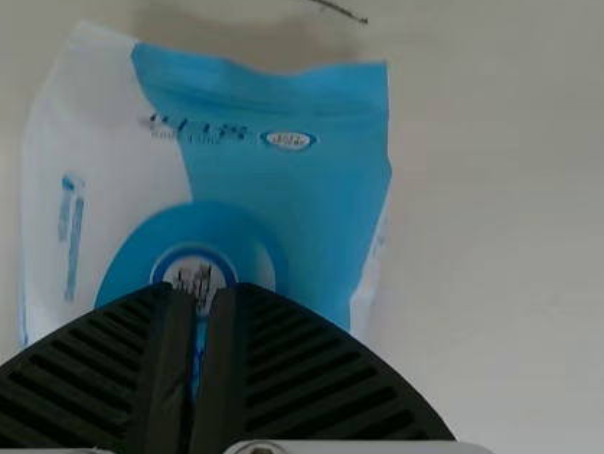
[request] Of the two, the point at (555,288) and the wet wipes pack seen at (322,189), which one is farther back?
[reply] The point at (555,288)
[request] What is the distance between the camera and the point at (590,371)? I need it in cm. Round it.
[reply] 19 centimeters
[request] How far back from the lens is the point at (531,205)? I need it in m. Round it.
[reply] 0.17 meters
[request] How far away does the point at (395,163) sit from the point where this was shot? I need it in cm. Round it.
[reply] 17 centimeters
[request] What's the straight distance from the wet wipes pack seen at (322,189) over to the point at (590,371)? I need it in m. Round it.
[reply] 0.12 meters
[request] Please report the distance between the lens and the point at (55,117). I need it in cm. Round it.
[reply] 12 centimeters
